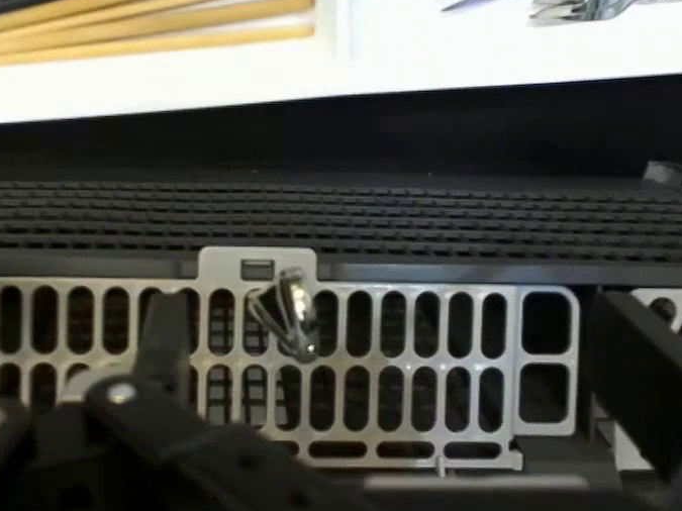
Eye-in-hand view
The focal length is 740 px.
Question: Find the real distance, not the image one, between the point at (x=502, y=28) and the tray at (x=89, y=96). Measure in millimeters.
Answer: about 192 millimeters

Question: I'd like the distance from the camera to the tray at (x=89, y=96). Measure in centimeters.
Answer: about 31.9 centimeters

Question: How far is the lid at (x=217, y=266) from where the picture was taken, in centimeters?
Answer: about 25.6 centimeters

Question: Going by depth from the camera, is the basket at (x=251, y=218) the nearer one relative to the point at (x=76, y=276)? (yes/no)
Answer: no

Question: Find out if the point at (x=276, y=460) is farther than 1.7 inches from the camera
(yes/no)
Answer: yes

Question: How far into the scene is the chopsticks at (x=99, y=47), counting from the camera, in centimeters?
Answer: about 33.5 centimeters

